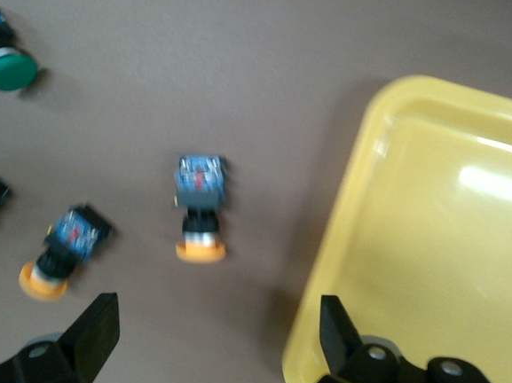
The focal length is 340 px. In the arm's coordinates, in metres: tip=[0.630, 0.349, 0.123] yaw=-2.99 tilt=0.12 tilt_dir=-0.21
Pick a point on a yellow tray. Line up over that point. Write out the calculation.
Yellow tray: pixel (423, 252)
Going straight down, the gripper lands at: (247, 238)
Offset right in the image ≈ 0.141 m
Offset up in the image ≈ -0.010 m
Image right, in the arm's axes = (cos(yaw), sin(yaw)) = (cos(-2.99), sin(-2.99)) = (-0.989, -0.151)
Image up, in the arm's axes = (-sin(yaw), cos(yaw)) = (0.151, -0.989)
Move = offset right · image right + offset up · image up = 0.141 · (-0.989, -0.151) + (-0.010) · (0.151, -0.989) = (-0.141, -0.011) m
Target = tip + move = (0.630, 0.349) + (-0.141, -0.011) = (0.489, 0.338) m
Length of the move = √((-0.141)² + (-0.011)²) = 0.141 m
Already lined up (within 0.02 m)? 0.141 ≥ 0.02, so no
